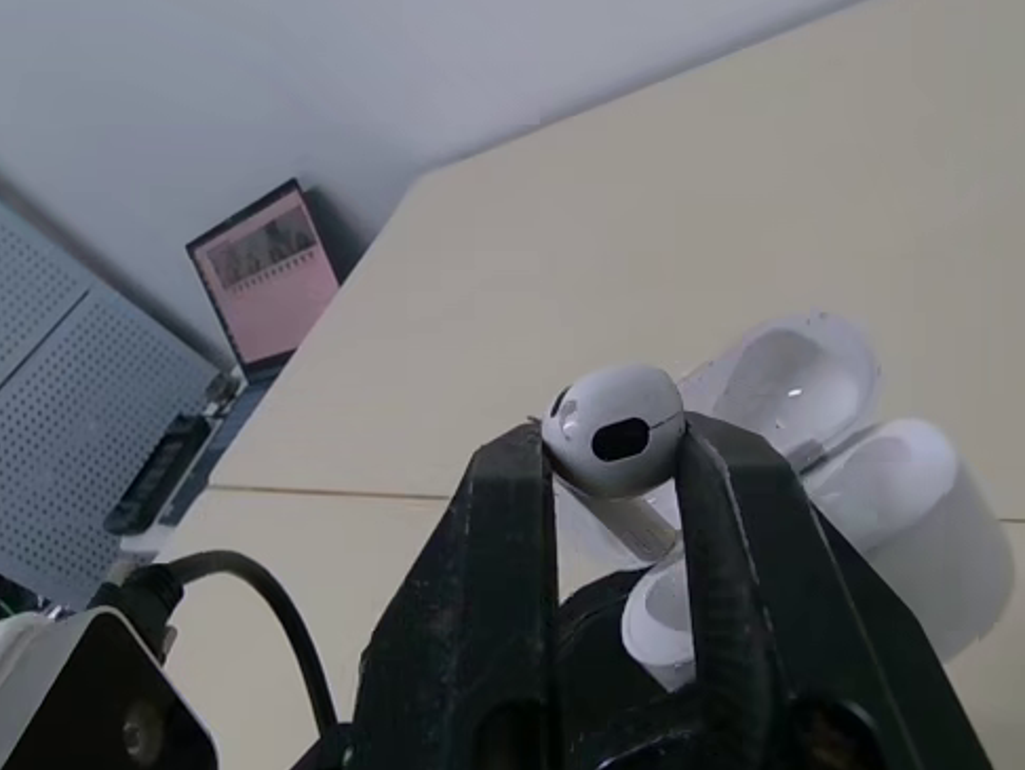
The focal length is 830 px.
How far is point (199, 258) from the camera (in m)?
1.130
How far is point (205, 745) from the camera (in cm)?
15.1
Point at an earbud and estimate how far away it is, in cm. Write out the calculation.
Pixel: (612, 429)
Opposite edges: (543, 431), (682, 431)
Span in pixels = 682 − 543 = 139 px
Physical span ≈ 1.6 cm
Depth = focal length × physical span / span in pixels = 830 × 1.6 / 139 = 9.6 cm
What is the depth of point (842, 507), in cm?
9.4
